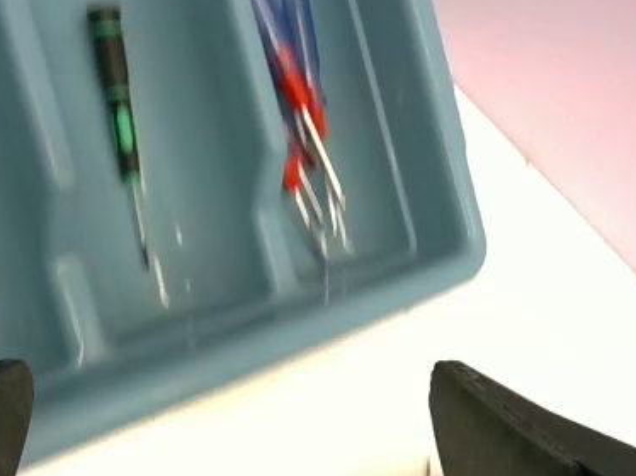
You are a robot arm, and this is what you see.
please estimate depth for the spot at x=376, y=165 Roughly 45.5 centimetres from the viewpoint.
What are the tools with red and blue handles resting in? They are resting in a compartment of the blue-grey tray.
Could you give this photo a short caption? Hand tools in a divided tray
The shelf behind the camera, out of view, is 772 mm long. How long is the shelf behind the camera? 772 mm
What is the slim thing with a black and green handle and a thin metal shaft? a screwdriver
